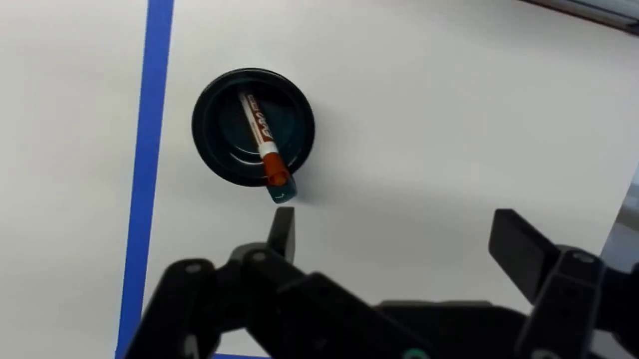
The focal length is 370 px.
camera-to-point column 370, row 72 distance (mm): 400
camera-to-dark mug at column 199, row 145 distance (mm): 313
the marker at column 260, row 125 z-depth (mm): 336
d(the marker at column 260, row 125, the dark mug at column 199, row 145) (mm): 57
